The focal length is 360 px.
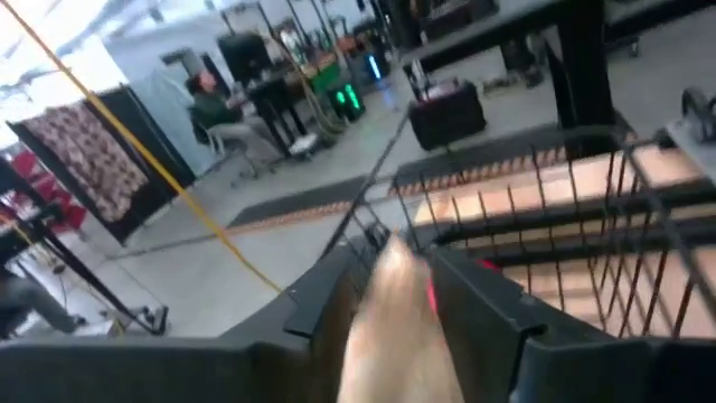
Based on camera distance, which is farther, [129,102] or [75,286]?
[129,102]

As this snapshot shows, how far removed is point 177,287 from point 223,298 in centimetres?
68.1

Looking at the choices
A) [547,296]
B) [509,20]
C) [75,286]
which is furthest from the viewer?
[75,286]

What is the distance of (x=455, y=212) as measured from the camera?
1.390 feet

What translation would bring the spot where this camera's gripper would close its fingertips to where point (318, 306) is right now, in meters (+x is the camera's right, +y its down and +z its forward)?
(-0.018, 0.000, -0.040)

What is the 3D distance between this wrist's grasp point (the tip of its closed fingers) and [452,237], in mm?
314

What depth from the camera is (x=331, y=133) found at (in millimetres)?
4142

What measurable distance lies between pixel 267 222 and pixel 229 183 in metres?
2.04

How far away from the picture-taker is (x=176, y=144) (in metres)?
4.62

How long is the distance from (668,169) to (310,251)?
2.08m

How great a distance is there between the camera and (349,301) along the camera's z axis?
0.09 metres

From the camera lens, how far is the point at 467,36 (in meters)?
0.91

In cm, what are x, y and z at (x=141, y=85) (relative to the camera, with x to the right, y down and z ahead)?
(-263.9, -144.3, 432.5)

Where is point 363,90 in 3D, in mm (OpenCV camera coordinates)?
(29, -1401, 4403)

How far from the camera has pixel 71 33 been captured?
14.007ft

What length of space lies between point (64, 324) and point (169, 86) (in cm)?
290.8

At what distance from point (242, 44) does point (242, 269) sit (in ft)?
7.43

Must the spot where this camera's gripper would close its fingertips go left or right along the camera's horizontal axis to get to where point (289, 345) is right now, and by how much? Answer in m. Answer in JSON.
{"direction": "left", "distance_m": 0.021}

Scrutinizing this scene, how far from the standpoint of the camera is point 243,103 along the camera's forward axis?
3926 millimetres

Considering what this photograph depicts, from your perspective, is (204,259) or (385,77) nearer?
(204,259)

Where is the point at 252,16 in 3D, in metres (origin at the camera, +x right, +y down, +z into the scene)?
(-1.323, -2.311, 4.395)

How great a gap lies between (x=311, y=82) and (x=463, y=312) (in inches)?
163.42

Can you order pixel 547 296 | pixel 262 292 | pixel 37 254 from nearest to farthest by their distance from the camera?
1. pixel 547 296
2. pixel 262 292
3. pixel 37 254

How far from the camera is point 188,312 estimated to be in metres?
2.34

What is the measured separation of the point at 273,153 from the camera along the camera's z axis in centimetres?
420.9

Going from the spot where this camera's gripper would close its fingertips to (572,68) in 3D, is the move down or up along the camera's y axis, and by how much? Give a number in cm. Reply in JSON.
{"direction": "up", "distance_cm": 31.9}

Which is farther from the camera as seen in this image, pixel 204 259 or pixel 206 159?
pixel 206 159
